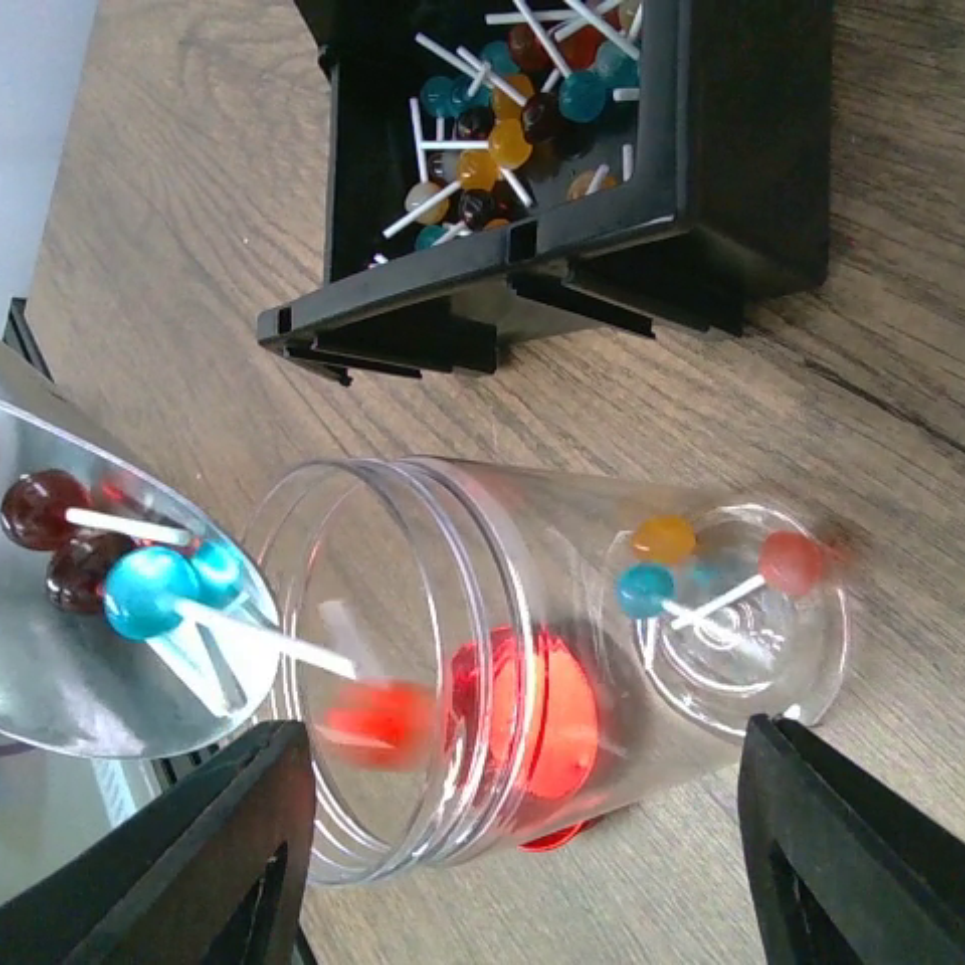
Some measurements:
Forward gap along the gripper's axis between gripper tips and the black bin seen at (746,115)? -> Approx. 3.7 in.
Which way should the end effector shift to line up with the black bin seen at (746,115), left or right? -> My answer: right.
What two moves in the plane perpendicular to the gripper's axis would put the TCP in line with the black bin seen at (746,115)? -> It's 1.7 in to the right and 2.8 in up in the gripper's frame.
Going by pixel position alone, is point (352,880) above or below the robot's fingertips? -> Point (352,880) appears below the robot's fingertips in the picture.
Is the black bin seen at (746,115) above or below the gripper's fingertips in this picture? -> The black bin seen at (746,115) appears above the gripper's fingertips in the picture.
